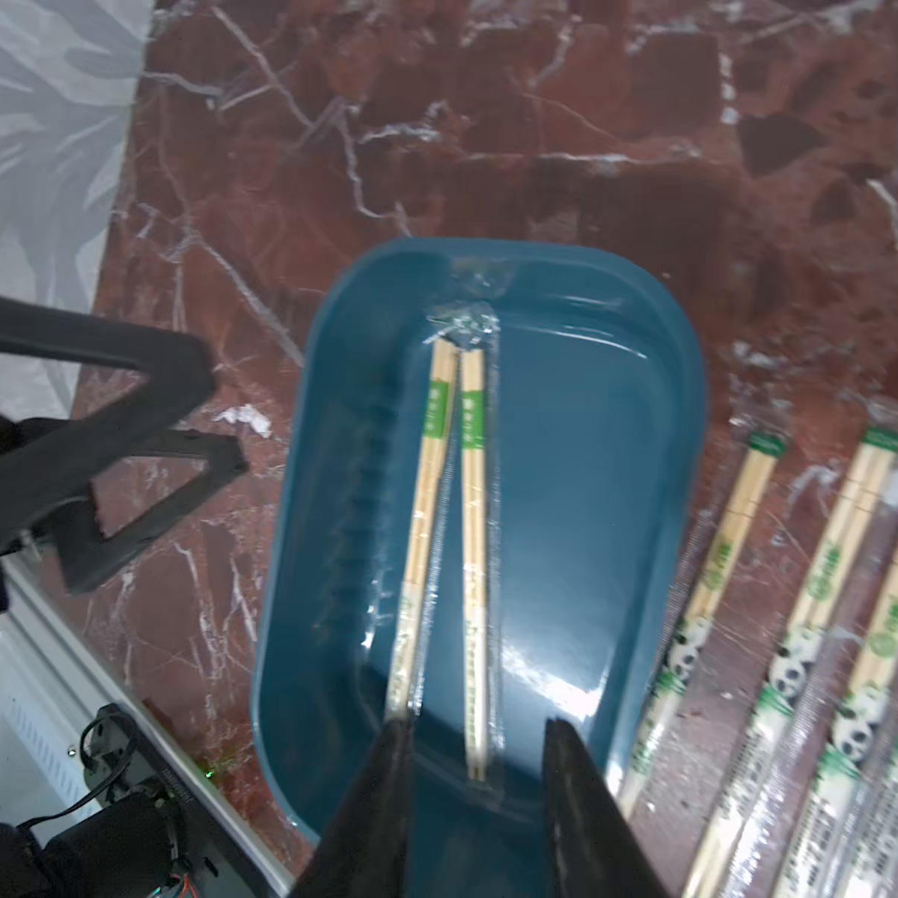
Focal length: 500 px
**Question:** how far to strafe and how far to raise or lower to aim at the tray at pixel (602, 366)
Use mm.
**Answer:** 56 to the right and 18 up

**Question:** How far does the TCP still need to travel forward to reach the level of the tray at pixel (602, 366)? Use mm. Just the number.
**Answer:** 158

